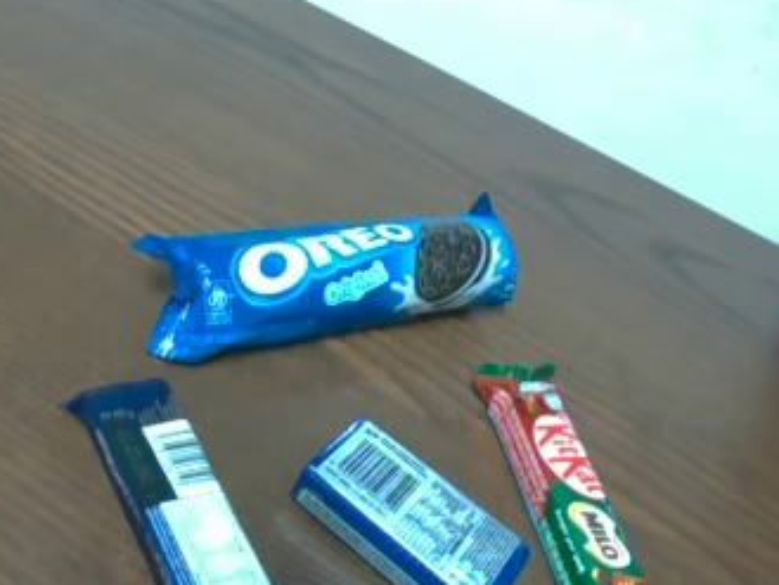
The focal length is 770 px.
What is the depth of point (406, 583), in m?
0.256
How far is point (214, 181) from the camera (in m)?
0.392
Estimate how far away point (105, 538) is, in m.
0.245
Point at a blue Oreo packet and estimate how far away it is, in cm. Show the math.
Pixel: (278, 285)
Edges: (323, 226), (336, 332)
Span in pixels = sqrt((336 - 323)**2 + (332 - 226)**2) = 107 px
Real span ~ 4.4 cm
Distance = focal length * real span / span in pixels = 770 * 4.4 / 107 = 31.7 cm
